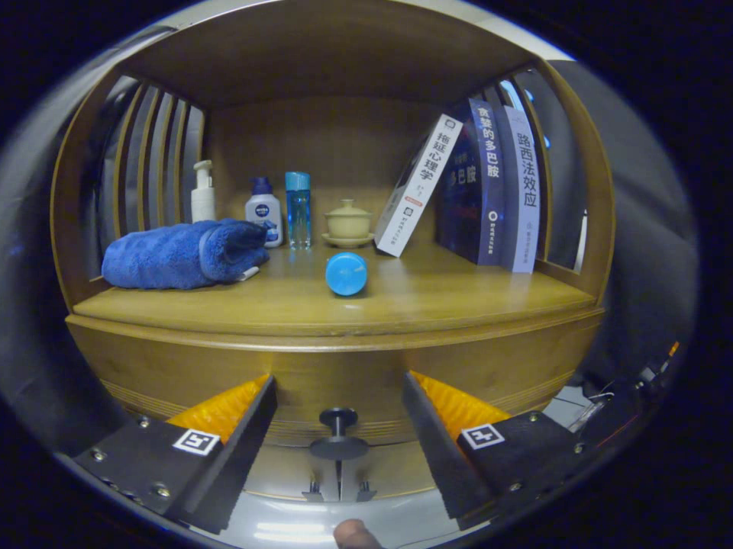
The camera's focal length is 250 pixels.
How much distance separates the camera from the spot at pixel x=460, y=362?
about 14.5 centimetres
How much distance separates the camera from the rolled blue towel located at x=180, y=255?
about 16.5 centimetres
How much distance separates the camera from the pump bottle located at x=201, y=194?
about 31.8 centimetres
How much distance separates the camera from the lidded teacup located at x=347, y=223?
about 36.4 centimetres
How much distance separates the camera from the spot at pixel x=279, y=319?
about 14.6 centimetres
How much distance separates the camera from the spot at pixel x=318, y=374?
about 13.4 centimetres
